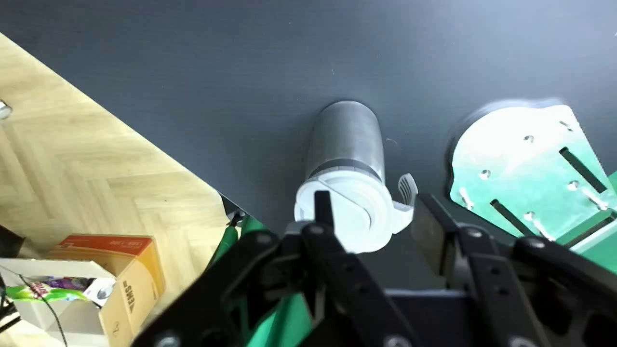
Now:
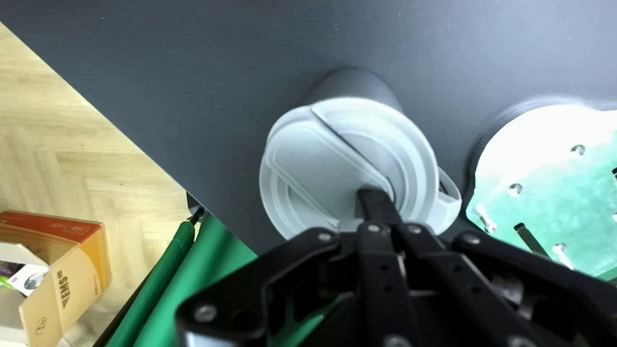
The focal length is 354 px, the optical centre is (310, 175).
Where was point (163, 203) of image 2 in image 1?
[203, 213]
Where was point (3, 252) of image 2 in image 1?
[76, 269]
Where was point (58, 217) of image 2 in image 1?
[115, 235]
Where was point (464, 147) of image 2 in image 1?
[442, 146]
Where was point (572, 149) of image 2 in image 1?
[525, 138]
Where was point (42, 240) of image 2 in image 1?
[105, 256]
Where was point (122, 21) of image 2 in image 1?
[175, 86]
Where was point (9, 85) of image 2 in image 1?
[63, 126]
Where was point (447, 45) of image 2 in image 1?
[416, 73]
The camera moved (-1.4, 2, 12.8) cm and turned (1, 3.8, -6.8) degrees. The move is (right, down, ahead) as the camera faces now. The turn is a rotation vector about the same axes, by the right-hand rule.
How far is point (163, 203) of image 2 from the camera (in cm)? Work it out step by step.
Match in image 1: (203, 213)
Lens distortion: small
With the camera's turn undone = (203, 213) rotated by (-1, -3.8, 6.8) degrees = (172, 206)
Shift in x = 172 - 163 = 9 px, too small to triangulate
Estimated depth ~ 135.5 cm
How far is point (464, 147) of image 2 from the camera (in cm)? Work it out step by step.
Match in image 1: (442, 146)
Lens distortion: small
With the camera's turn undone = (442, 146) rotated by (-1, -3.8, 6.8) degrees = (418, 167)
Shift in x = 418 - 464 = -46 px
Pixels from centre = 418 - 310 = 108 px
Depth = (focal length * move right - pixels from centre * move ahead) / shift = (354 * (-1.4) - 108 * 12.8) / (-46) = (-495.6 - 1382.4) / (-46) = -1878 / (-46) = 40.8 cm
